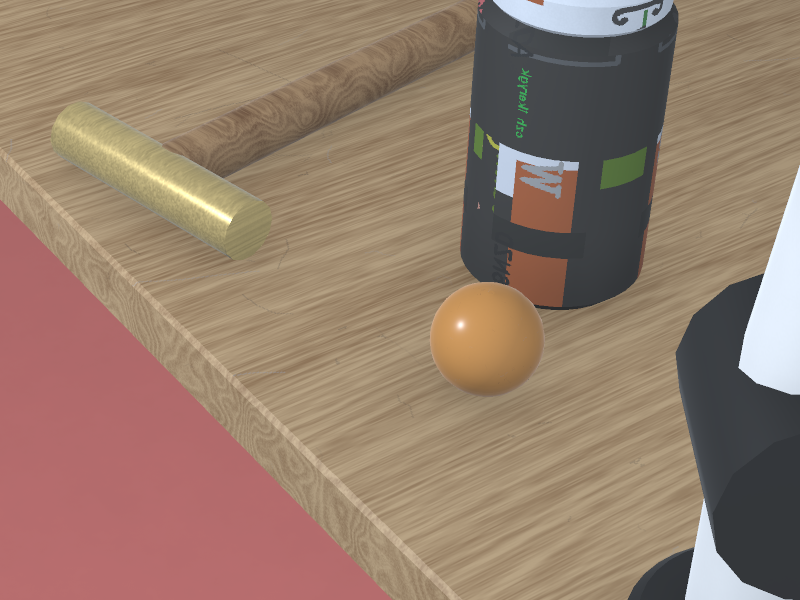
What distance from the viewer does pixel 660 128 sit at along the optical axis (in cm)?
70.4

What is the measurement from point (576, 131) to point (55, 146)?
0.806 ft

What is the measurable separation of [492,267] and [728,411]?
25.3 centimetres

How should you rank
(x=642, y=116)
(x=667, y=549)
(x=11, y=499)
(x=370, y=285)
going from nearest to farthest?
(x=667, y=549) → (x=642, y=116) → (x=370, y=285) → (x=11, y=499)

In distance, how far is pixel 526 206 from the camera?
0.702m

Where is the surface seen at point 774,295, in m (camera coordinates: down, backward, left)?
(-0.001, -0.469, -0.096)

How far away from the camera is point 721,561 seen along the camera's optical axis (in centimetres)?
51.4

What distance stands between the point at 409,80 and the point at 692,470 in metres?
0.281

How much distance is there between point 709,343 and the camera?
1.664 feet

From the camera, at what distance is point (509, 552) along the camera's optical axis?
0.621 meters

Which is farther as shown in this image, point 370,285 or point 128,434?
point 128,434

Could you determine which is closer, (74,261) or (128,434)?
(74,261)

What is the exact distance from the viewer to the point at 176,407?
2085 mm

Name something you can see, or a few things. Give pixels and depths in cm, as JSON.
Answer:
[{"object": "ball", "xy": [487, 339], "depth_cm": 66.0}]

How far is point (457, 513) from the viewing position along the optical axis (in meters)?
0.635

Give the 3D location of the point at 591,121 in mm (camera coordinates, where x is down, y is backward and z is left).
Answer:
(-66, -676, -71)

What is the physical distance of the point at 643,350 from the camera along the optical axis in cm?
71.5

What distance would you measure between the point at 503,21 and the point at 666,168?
0.178 metres
